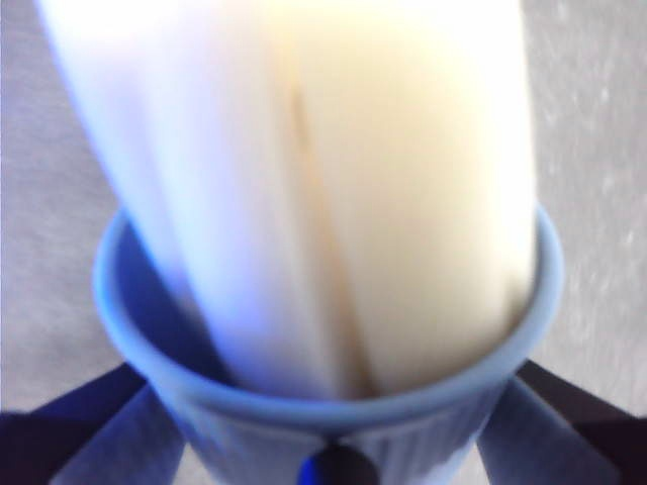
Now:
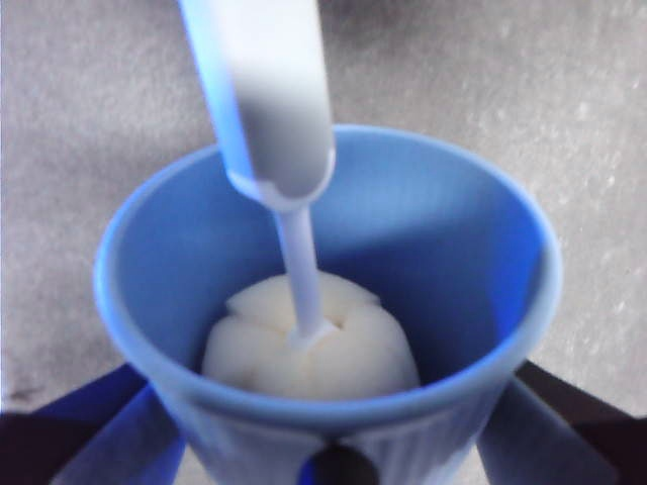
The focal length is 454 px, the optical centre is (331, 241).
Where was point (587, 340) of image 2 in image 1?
[593, 277]
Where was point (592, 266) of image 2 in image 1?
[593, 197]
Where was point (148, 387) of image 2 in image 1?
on the gripper
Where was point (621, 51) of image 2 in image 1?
out of view
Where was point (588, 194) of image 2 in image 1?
[582, 116]
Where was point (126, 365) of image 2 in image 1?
on the gripper
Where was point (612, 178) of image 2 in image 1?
[608, 97]
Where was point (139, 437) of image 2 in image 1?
on the gripper
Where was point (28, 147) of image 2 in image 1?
out of view
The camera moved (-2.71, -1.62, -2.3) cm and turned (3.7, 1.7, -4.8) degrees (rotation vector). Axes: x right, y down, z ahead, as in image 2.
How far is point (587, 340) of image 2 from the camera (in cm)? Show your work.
In image 1: (593, 277)
Lens distortion: small
Corrected for the turn = (593, 277) rotated by (-3.7, -1.7, 4.8) degrees = (572, 327)
Shift in x = 572 - 587 = -15 px
Pixels from centre = 572 - 331 = 241 px
Depth = (focal length · move right - pixels from centre · move ahead) / shift = (454 · (-2.71) - 241 · (-2.3)) / (-15) = (-1230.34 - (-554.3)) / (-15) = -676.04 / (-15) = 45.1 cm
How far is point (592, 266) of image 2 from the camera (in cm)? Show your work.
In image 1: (593, 197)
Lens distortion: small
Corrected for the turn = (593, 197) rotated by (-3.7, -1.7, 4.8) degrees = (576, 248)
Shift in y = 248 - 266 = -18 px
Pixels from centre = 248 - 241 = 7 px
Depth = (focal length · move down - pixels from centre · move ahead) / shift = (454 · (-1.62) - 7 · (-2.3)) / (-18) = (-735.48 - (-16.1)) / (-18) = -719.38 / (-18) = 40.0 cm
